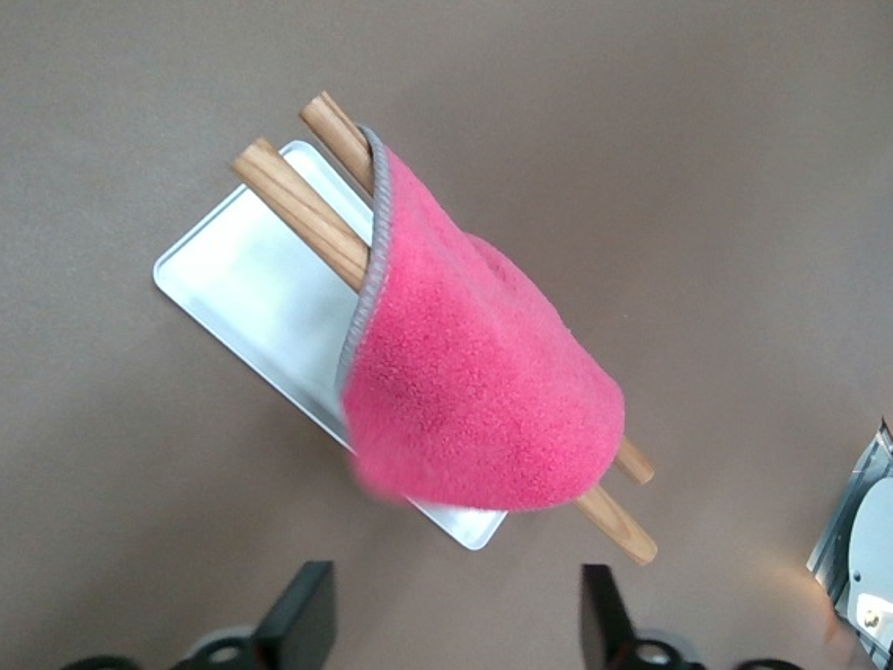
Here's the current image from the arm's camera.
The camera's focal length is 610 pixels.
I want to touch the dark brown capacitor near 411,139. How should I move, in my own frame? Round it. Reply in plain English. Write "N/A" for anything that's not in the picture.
N/A

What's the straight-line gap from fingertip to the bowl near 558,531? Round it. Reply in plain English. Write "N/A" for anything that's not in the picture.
N/A

